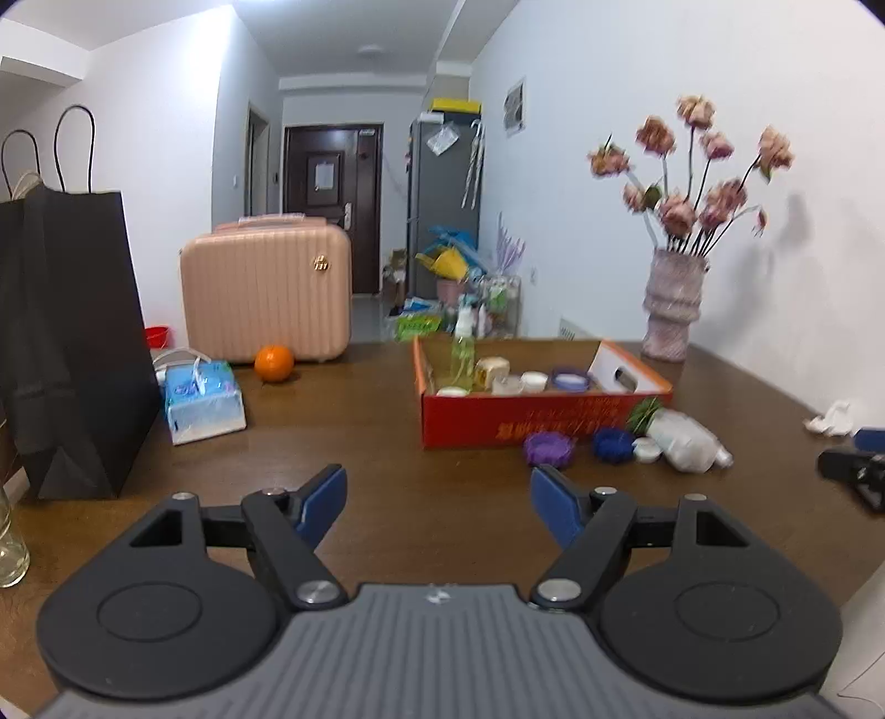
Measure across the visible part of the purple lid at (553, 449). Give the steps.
Actual size: about 5.8 cm
Opposite edges: (522, 447), (574, 451)
Size in pixels = sqrt((574 - 522)^2 + (451 - 447)^2) = 52 px
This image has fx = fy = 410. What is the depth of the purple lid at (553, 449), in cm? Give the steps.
Distance from the camera = focal length * actual size / size in pixels = 410 * 5.8 / 52 = 45.7 cm
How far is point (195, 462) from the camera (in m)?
0.408
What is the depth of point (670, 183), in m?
0.999
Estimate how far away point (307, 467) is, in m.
0.425
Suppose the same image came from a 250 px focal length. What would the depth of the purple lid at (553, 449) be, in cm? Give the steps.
Distance from the camera = focal length * actual size / size in pixels = 250 * 5.8 / 52 = 27.9 cm
